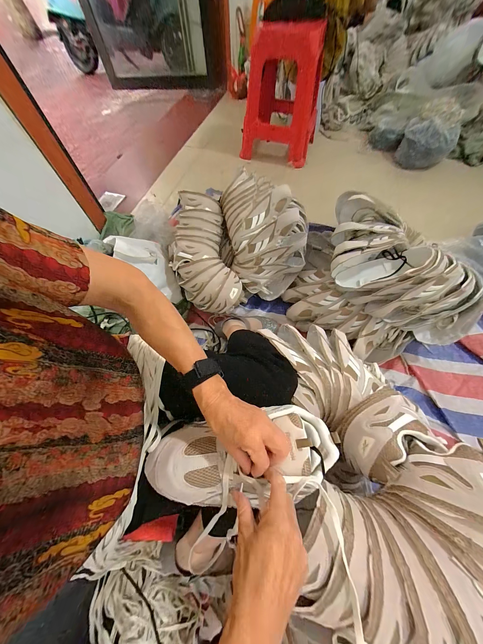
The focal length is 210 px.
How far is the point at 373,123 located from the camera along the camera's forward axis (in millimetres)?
1331

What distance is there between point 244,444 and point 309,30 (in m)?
1.497

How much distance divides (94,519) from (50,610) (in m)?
0.443

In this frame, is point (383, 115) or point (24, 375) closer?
point (24, 375)

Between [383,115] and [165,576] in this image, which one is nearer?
[165,576]

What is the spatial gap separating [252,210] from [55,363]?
619 mm

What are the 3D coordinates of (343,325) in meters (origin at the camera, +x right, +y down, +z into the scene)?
(0.320, 0.011, 0.672)

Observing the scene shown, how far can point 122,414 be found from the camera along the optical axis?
29.3 centimetres

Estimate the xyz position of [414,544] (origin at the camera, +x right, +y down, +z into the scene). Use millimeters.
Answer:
(209, 269, 258)

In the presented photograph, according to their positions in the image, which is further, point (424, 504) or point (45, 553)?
point (424, 504)

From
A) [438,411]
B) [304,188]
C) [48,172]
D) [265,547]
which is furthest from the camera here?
[304,188]

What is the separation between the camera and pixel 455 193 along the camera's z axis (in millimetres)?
1315

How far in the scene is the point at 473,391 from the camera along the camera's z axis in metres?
0.662

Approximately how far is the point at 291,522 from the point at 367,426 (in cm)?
21.1

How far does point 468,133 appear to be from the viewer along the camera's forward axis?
4.032ft

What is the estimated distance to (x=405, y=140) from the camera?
1171mm

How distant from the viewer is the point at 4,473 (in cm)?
17.2

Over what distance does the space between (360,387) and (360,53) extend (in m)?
2.553

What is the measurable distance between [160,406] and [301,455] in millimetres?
244

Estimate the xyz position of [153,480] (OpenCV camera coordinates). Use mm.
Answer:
(-123, 222, 299)

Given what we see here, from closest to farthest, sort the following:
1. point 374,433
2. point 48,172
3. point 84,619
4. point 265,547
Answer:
1. point 265,547
2. point 374,433
3. point 84,619
4. point 48,172

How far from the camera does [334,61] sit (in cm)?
106.5

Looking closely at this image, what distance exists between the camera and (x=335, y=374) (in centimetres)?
44.1
